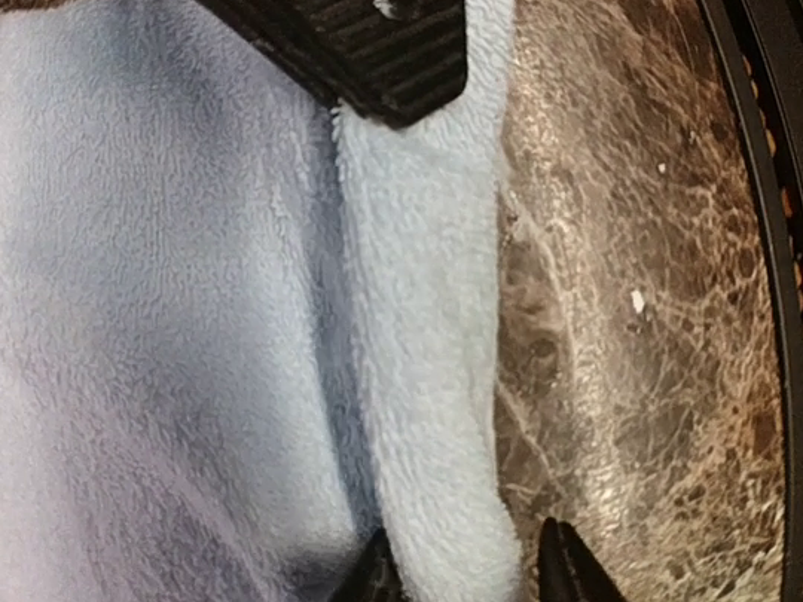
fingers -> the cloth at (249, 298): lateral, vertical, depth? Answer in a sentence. Move the gripper 1.7 inches to the left, 1.8 inches up and 0.8 inches forward.
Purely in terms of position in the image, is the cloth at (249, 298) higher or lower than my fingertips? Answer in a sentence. The cloth at (249, 298) is higher in the image.
